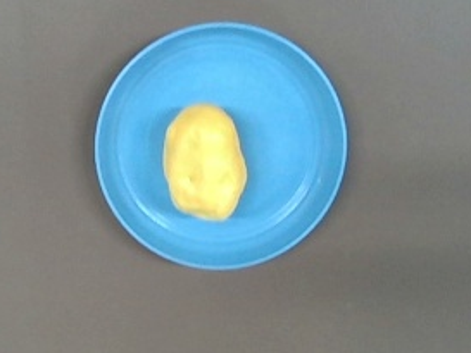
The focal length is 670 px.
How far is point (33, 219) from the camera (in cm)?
56.4
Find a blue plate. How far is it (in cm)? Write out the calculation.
Position in the image: (244, 68)
Opposite edges: (95, 145), (345, 145)
Size in pixels = 345 − 95 = 250 px
True size ≈ 19.7 cm
Depth = focal length × true size / size in pixels = 670 × 19.7 / 250 = 52.8 cm
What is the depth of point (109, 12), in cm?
52.8
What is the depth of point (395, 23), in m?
0.525
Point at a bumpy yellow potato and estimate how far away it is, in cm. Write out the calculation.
Position in the image: (202, 161)
Opposite edges: (205, 104), (205, 217)
Size in pixels = 217 − 104 = 113 px
True size ≈ 8.7 cm
Depth = focal length × true size / size in pixels = 670 × 8.7 / 113 = 51.6 cm
